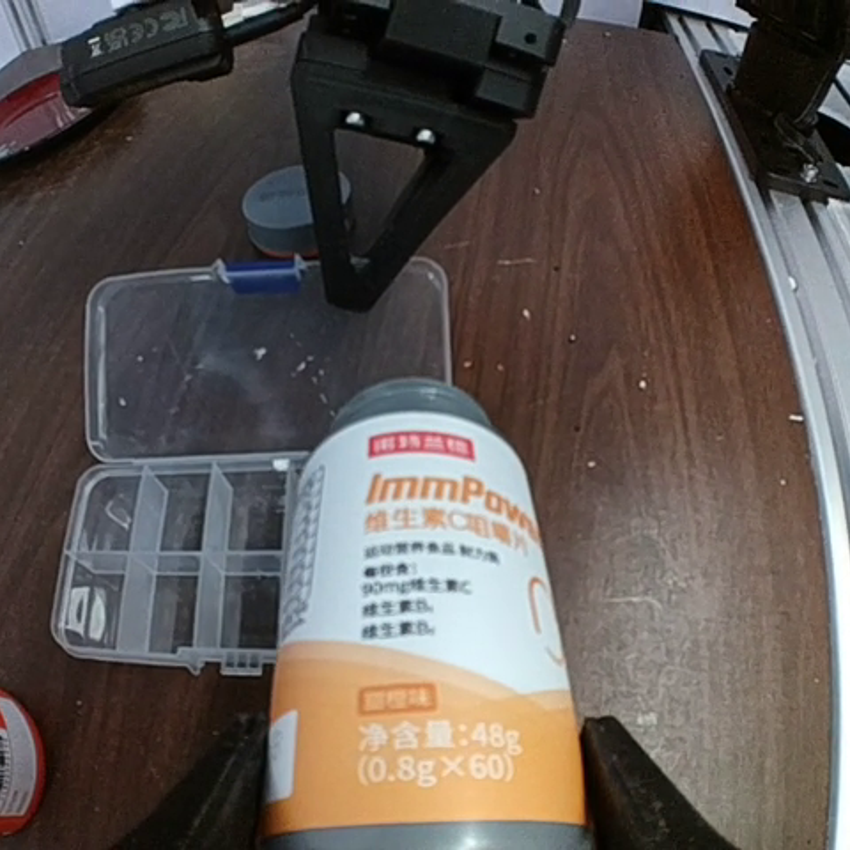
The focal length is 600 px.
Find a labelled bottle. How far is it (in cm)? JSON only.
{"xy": [425, 730], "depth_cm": 7.0}
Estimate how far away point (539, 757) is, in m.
0.071
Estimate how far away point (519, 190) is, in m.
0.280
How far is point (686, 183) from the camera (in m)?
0.287
